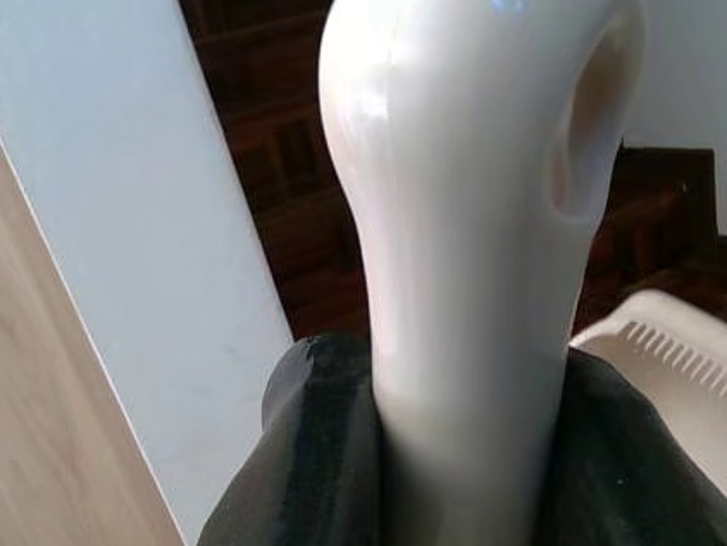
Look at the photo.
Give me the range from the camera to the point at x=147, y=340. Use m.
Roughly 0.563 metres
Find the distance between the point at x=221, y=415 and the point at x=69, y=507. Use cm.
Roughly 54.2 centimetres
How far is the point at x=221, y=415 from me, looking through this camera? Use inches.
Roughly 23.4 inches
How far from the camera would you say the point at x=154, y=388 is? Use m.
Roughly 0.572 metres
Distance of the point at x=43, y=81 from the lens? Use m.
Roughly 0.506 metres
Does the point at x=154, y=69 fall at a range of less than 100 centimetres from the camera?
Yes
